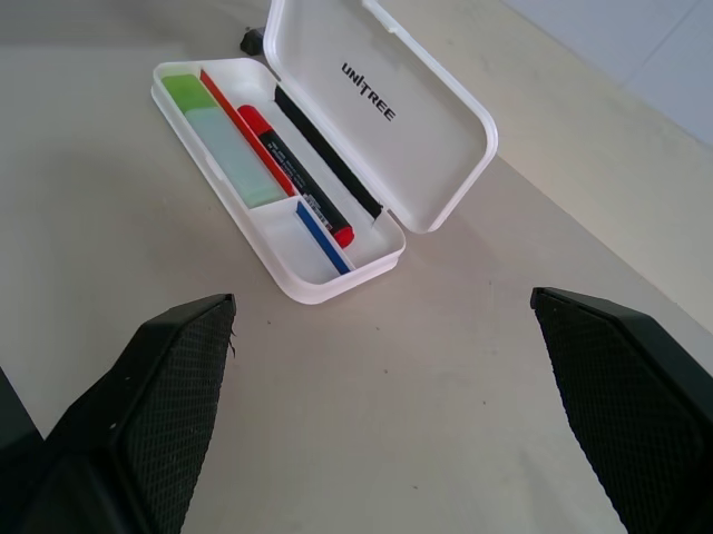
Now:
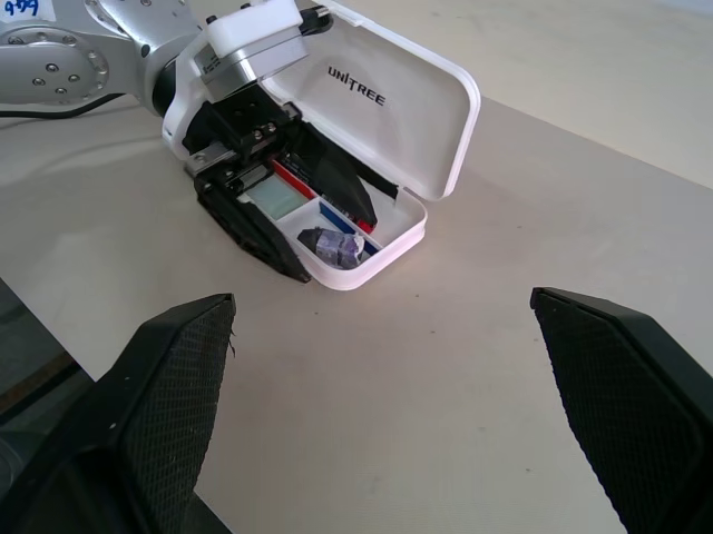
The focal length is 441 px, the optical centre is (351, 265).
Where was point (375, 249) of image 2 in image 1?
[346, 268]
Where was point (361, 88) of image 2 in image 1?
[373, 96]
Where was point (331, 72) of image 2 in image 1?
[345, 69]
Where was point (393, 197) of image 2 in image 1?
[374, 217]
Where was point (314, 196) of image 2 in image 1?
[295, 193]
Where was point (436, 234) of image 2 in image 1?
[408, 266]
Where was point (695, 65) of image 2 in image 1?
[661, 167]
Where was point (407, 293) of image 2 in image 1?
[368, 321]
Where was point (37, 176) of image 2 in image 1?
out of view
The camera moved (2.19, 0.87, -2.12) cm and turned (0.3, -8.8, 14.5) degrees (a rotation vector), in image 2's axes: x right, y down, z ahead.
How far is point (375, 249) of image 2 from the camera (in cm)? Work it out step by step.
Match in image 1: (346, 268)
Lens distortion: small
Corrected for the turn = (346, 268) rotated by (-0.3, 8.8, -14.5) degrees = (415, 263)
Parallax in x = 415 - 375 = 40 px
Pixels from centre = 415 - 351 = 64 px
Depth = (focal length * move right - pixels from centre * move ahead) / parallax = (441 * 2.19 - 64 * (-2.12)) / 40 = (965.79 - (-135.68)) / 40 = 1101.47 / 40 = 27.5 cm
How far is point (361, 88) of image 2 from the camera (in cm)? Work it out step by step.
Match in image 1: (373, 96)
Lens distortion: small
Corrected for the turn = (373, 96) rotated by (-0.3, 8.8, -14.5) degrees = (397, 88)
Parallax in x = 397 - 361 = 36 px
Pixels from centre = 397 - 351 = 46 px
Depth = (focal length * move right - pixels from centre * move ahead) / parallax = (441 * 2.19 - 46 * (-2.12)) / 36 = (965.79 - (-97.52)) / 36 = 1063.31 / 36 = 29.5 cm
